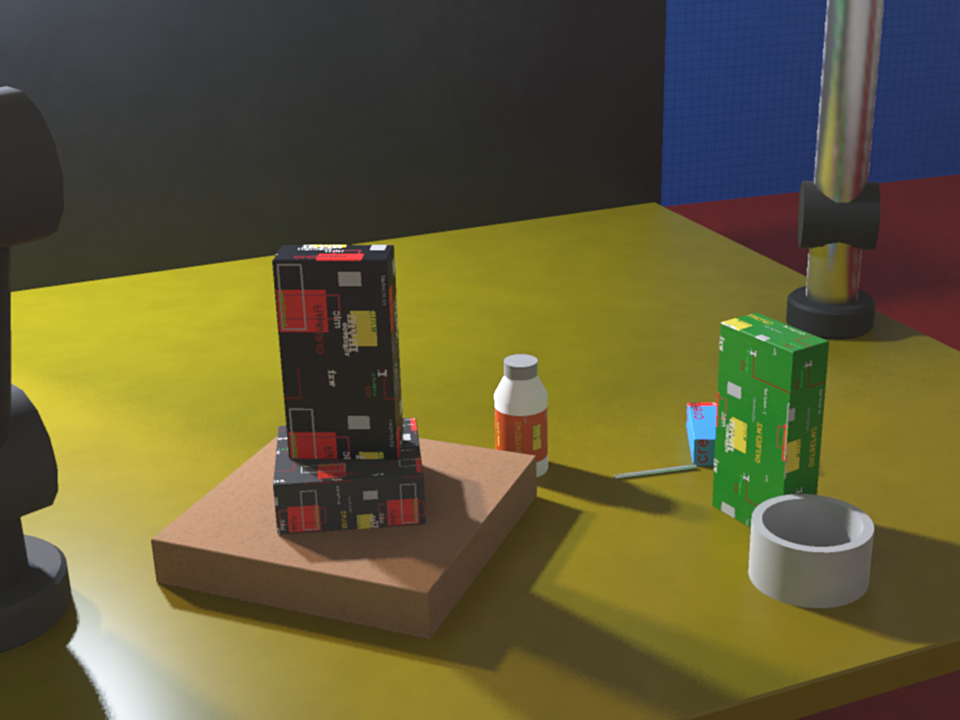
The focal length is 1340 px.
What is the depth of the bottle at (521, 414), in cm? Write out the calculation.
Real size: about 8.9 cm
Opposite edges: (521, 354), (521, 453)
Apparent size = 453 - 354 = 99 px
Distance = focal length * real size / apparent size = 1340 * 8.9 / 99 = 120.5 cm
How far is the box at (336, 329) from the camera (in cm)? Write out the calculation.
Real size: about 17.1 cm
Opposite edges: (332, 245), (343, 458)
Apparent size = sqrt((343 - 332)^2 + (458 - 245)^2) = 213 px
Distance = focal length * real size / apparent size = 1340 * 17.1 / 213 = 107.6 cm
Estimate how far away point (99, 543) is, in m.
1.12
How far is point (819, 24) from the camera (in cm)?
416.1
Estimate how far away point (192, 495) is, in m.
1.20
